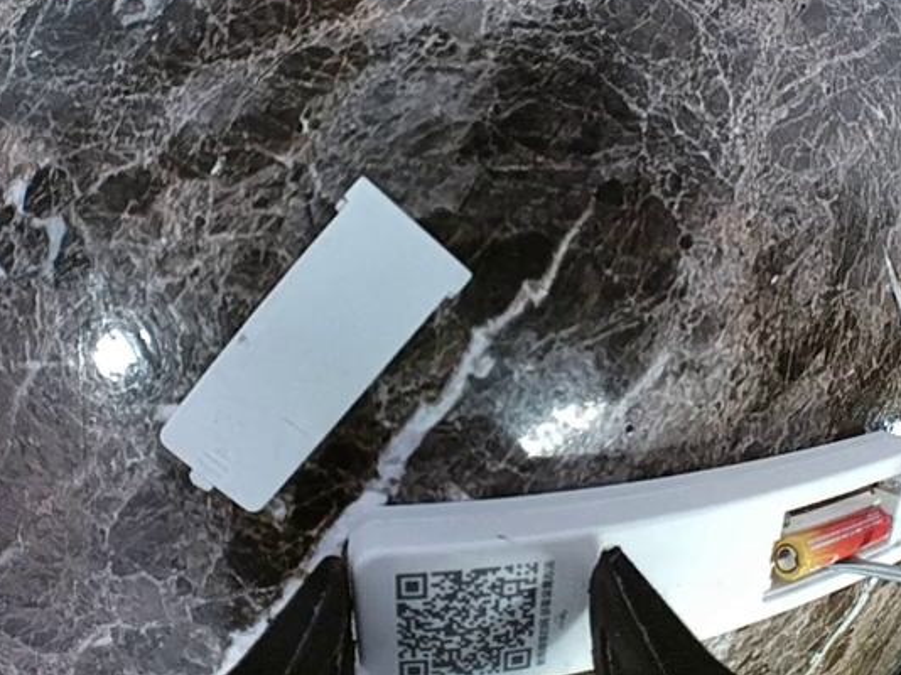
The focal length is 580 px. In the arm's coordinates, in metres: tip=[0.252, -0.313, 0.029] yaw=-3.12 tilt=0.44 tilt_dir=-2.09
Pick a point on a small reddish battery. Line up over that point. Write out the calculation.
Small reddish battery: pixel (829, 542)
Where the gripper would land: (473, 580)
Gap right in the picture ≈ 0.084 m
Gap up in the picture ≈ -0.010 m, ignoring height (the point only appears above the landing spot because of the viewpoint)
Picture right, in the arm's axes = (cos(yaw), sin(yaw)) = (cos(-3.12), sin(-3.12)) = (-1.000, -0.022)
Picture up, in the arm's axes = (-sin(yaw), cos(yaw)) = (0.022, -1.000)
Move = gap right · picture right + gap up · picture up = 0.084 · (-1.000, -0.022) + (-0.010) · (0.022, -1.000) = (-0.084, 0.008) m
Target = tip + move = (0.252, -0.313) + (-0.084, 0.008) = (0.168, -0.305) m
Distance to move = √((-0.084)² + 0.008²) = 0.084 m
Lined up to begin with (within 0.02 m)? 0.084 ≥ 0.02, so no
